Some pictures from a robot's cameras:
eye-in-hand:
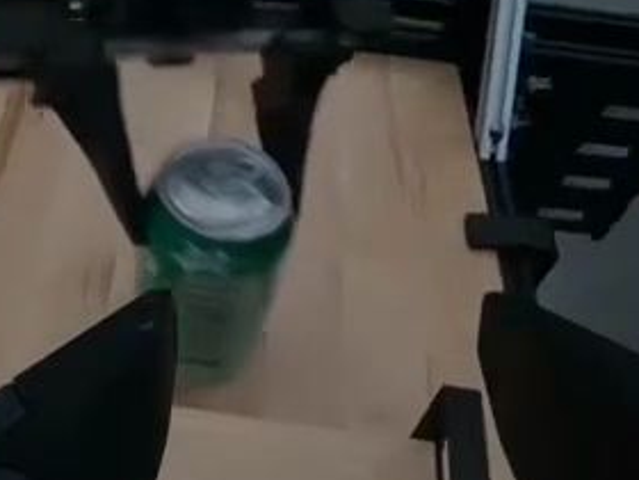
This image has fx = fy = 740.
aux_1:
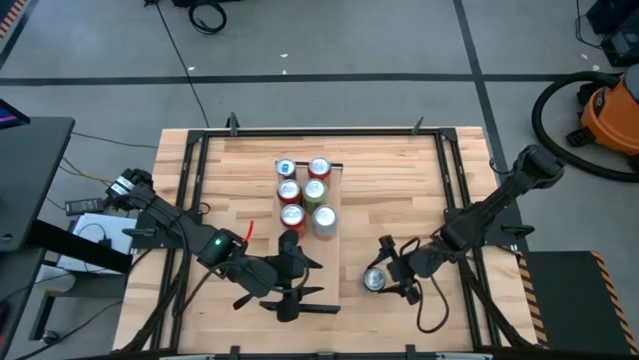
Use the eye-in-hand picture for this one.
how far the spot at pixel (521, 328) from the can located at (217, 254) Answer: The actual distance between the spot at pixel (521, 328) and the can located at (217, 254) is close to 20.1 centimeters.
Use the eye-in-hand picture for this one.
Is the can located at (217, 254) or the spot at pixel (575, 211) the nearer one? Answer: Looking at the can located at (217, 254) and the spot at pixel (575, 211), what sits nearer the lens is the can located at (217, 254).
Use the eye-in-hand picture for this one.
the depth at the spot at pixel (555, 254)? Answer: Looking through the camera, the spot at pixel (555, 254) is about 49.2 centimeters away.
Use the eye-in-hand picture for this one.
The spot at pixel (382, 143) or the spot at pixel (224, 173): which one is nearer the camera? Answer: Of the spot at pixel (382, 143) and the spot at pixel (224, 173), the lower depth value goes to the spot at pixel (224, 173).
